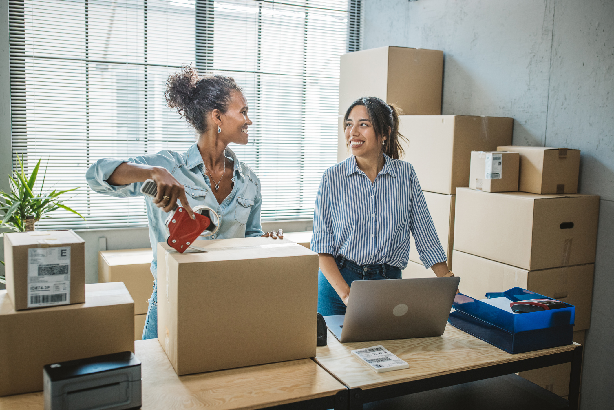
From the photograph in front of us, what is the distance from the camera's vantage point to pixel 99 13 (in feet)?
11.2

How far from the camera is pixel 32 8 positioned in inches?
128

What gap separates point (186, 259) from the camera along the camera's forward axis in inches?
47.6

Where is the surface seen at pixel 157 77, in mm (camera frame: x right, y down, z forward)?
(-1116, -951, 3629)

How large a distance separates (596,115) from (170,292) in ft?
7.52

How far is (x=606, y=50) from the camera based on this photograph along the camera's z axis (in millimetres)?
2398

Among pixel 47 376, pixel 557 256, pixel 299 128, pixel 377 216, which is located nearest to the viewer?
pixel 47 376

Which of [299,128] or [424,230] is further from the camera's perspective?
[299,128]

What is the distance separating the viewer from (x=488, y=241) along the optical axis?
8.38 feet

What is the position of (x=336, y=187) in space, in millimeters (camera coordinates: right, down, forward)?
(128, -76, 2068)

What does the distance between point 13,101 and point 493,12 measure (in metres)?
3.19

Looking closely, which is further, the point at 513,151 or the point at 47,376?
the point at 513,151

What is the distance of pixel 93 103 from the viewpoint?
346cm

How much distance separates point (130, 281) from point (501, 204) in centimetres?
228

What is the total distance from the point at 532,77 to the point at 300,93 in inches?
77.8

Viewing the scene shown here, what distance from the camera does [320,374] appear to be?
1.28 meters

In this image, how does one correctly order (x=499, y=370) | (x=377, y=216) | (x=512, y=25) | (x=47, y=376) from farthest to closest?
(x=512, y=25)
(x=377, y=216)
(x=499, y=370)
(x=47, y=376)

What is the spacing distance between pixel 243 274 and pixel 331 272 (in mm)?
737

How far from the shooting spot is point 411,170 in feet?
6.95

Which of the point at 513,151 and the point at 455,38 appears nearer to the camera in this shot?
the point at 513,151

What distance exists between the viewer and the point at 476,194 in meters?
2.63

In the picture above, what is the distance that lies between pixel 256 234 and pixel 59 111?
90.3 inches

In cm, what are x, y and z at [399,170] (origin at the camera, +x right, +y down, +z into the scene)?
(40, -15, 210)
